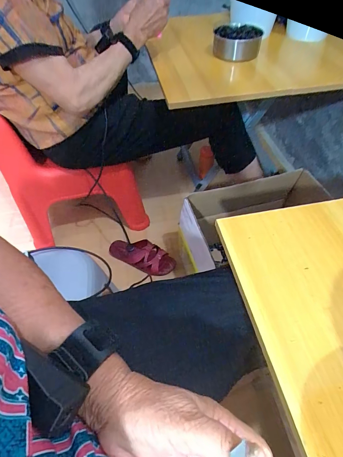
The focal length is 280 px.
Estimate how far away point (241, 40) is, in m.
0.782
